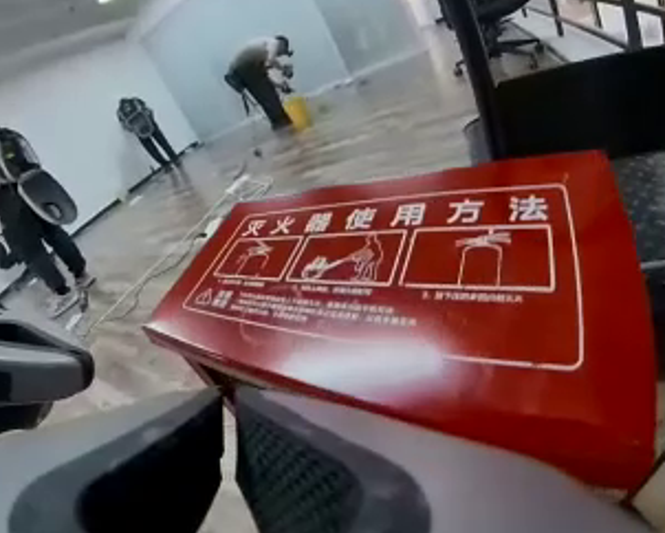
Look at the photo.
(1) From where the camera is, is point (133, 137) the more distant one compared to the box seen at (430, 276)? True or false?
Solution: True.
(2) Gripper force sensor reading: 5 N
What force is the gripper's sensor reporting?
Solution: The gripper's force sensor is reporting 5 N.
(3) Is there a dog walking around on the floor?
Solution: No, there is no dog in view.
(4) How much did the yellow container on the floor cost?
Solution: I can't tell its price from the photo.
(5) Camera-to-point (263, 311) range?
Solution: It's about 9.3 inches away.
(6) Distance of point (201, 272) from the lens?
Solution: Approximately 12.1 inches.
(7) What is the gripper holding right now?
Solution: Nothing visible between its jaws
